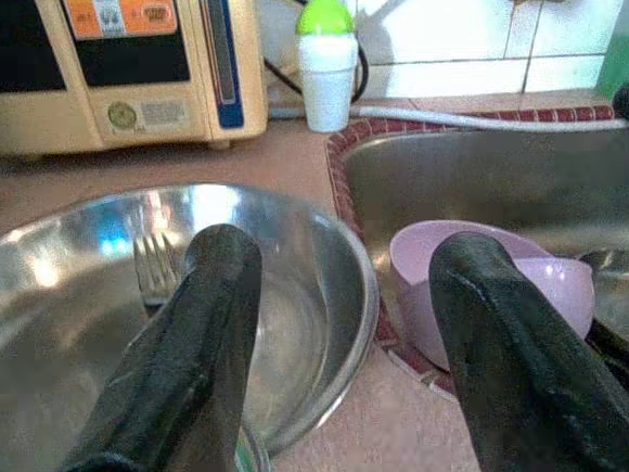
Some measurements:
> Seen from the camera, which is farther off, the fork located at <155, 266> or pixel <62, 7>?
Pixel <62, 7>
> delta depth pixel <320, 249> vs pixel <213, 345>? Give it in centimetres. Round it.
15 cm
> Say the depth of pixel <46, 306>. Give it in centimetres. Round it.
20 cm
